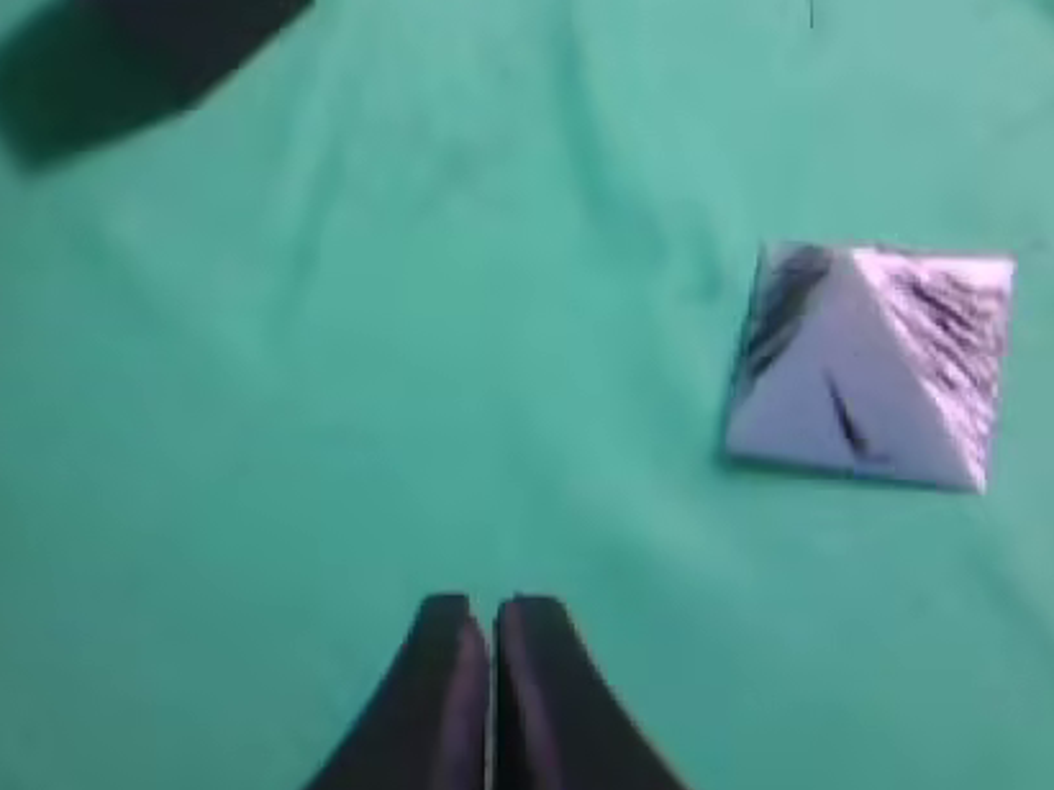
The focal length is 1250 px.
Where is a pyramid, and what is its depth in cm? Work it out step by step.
Pixel: (870, 357)
Edges: (742, 343), (999, 375)
Span in pixels = sqrt((999 - 742)**2 + (375 - 343)**2) = 259 px
True span ~ 5.9 cm
Depth = focal length * true span / span in pixels = 1250 * 5.9 / 259 = 28.5 cm
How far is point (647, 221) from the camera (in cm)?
34.4
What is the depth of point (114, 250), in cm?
40.4
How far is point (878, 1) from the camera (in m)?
0.35
